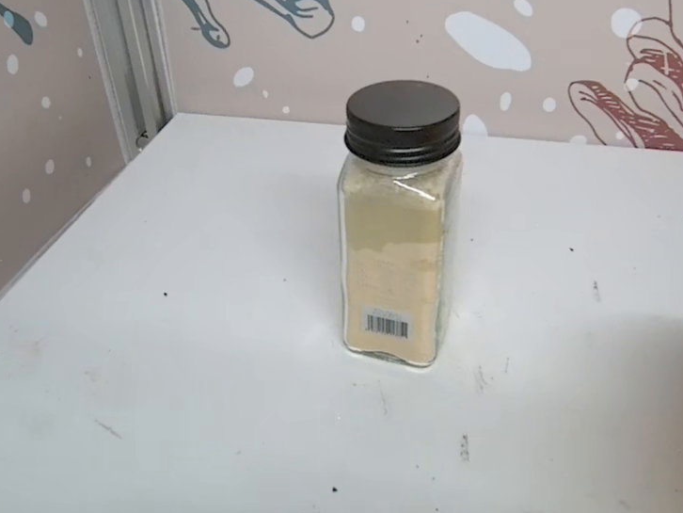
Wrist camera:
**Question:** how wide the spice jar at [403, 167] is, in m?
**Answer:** About 0.041 m, judging by the image.

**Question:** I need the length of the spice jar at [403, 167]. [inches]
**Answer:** It's about 4.2 in long.

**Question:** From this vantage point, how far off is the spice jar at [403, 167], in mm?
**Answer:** 220 mm, roughly.

